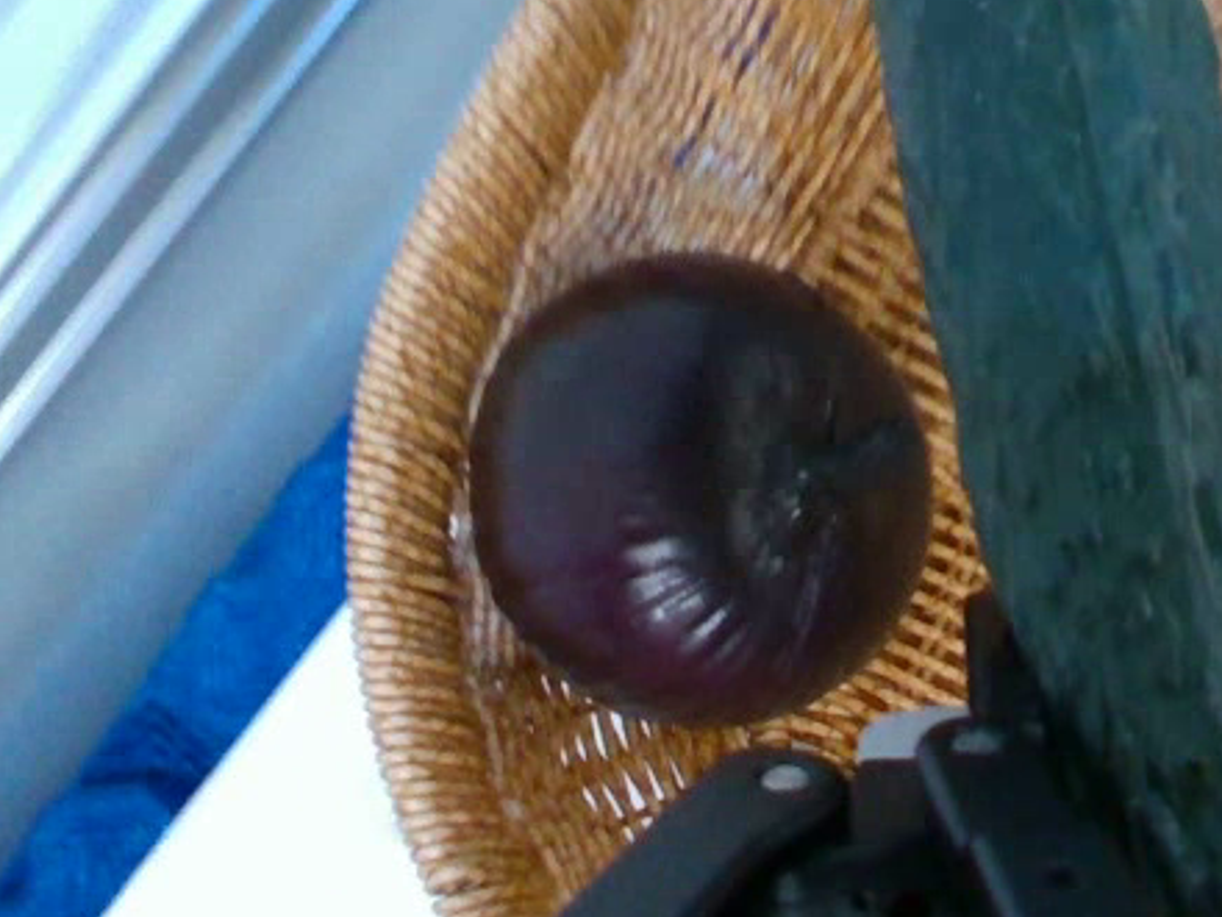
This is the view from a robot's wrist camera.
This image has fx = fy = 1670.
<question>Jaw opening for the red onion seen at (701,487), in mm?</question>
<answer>Close to 77 mm.</answer>
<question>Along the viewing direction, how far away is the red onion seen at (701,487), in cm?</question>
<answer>Somewhere near 26.2 cm.</answer>
